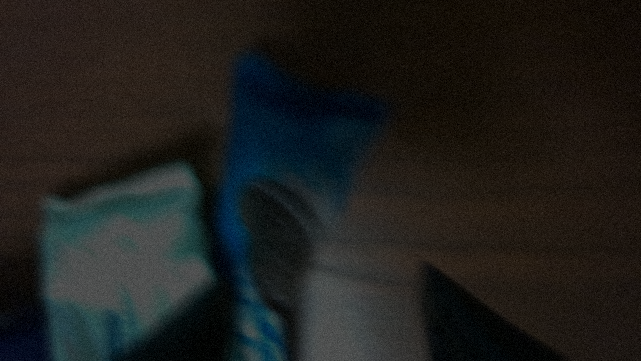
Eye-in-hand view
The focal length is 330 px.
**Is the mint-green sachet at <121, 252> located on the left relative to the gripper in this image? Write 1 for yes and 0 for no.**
1

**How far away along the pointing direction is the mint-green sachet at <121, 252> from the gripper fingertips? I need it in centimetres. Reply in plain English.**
3.1 cm ahead.

